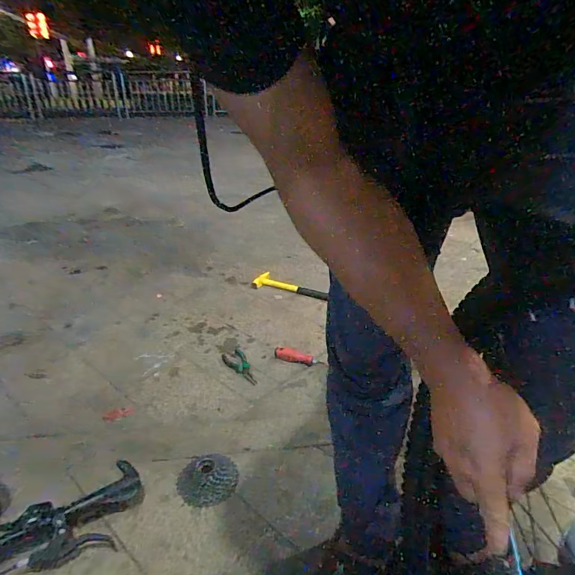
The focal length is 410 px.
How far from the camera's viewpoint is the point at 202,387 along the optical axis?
1.07m

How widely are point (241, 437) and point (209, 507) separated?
173mm

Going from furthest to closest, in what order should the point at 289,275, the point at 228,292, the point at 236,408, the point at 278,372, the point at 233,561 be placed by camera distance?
the point at 289,275 > the point at 228,292 > the point at 278,372 > the point at 236,408 > the point at 233,561

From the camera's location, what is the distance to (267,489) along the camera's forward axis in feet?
2.64

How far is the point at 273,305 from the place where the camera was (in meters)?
1.42

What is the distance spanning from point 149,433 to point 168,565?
0.948 ft

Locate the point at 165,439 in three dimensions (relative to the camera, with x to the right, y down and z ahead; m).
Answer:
(-0.263, 0.328, 0.892)

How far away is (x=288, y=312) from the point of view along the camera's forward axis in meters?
1.39

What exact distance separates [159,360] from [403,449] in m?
0.78

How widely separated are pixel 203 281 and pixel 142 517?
1016 mm

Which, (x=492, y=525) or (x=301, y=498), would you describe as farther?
(x=301, y=498)

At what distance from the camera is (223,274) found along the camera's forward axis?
1699 mm

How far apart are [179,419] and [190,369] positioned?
21.5 centimetres

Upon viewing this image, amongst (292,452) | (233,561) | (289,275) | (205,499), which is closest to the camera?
(233,561)

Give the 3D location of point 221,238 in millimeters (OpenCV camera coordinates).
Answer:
(-315, -234, 1980)

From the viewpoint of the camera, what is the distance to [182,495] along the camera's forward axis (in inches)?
30.68

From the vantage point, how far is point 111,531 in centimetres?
71.5

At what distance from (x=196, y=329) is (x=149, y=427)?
0.43m

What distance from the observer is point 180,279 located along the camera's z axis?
168.1 cm

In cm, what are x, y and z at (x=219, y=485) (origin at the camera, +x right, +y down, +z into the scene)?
(-13.2, 38.3, 79.7)

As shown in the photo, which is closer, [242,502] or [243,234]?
[242,502]

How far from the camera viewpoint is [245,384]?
1.07 m

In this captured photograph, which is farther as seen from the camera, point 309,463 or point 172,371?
point 172,371
